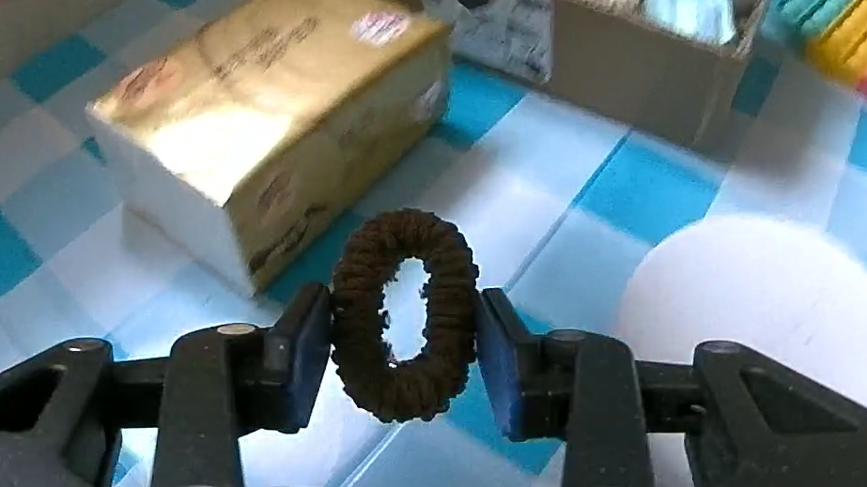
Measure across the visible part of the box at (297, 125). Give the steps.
Actual size ≈ 10.3 cm
Opposite edges: (203, 28), (362, 193)
Size in pixels = √((362 - 203)² + (193 - 28)²) = 229 px
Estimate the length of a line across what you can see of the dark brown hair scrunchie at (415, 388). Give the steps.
Actual size ≈ 4.5 cm
Opposite edges: (405, 209), (405, 420)
Size in pixels = 420 - 209 = 211 px
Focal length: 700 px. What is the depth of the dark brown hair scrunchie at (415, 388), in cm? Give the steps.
Distance from the camera = focal length · actual size / size in pixels = 700 · 4.5 / 211 = 14.9 cm
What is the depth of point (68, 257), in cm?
29.0
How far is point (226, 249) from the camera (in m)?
0.255
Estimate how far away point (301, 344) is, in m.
0.107
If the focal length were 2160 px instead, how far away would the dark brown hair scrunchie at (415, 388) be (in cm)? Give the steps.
Distance from the camera = focal length · actual size / size in pixels = 2160 · 4.5 / 211 = 46.1 cm
